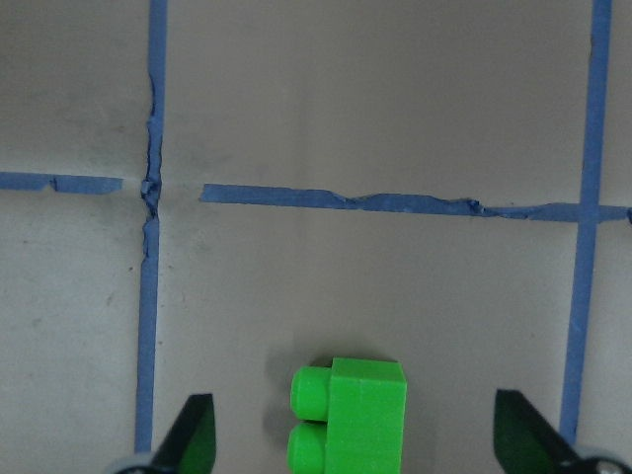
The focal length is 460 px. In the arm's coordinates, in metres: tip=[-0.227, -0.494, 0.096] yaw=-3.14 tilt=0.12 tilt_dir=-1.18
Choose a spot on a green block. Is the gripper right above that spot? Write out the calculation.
Green block: pixel (354, 399)
Spot straight below the gripper: (348, 339)
Offset right in the picture ≈ 0.002 m
Offset up in the picture ≈ -0.023 m
Picture right, in the arm's axes = (cos(yaw), sin(yaw)) = (cos(-3.14), sin(-3.14)) = (-1.000, -0.002)
Picture up, in the arm's axes = (-sin(yaw), cos(yaw)) = (0.002, -1.000)
Move = offset right × picture right + offset up × picture up = 0.002 × (-1.000, -0.002) + (-0.023) × (0.002, -1.000) = (-0.002, 0.023) m
Goal = tip + move = (-0.227, -0.494) + (-0.002, 0.023) = (-0.229, -0.471) m
Length of the move = √((-0.002)² + 0.023²) = 0.023 m
Lined up (within 0.02 m)? 0.023 ≥ 0.02, so no
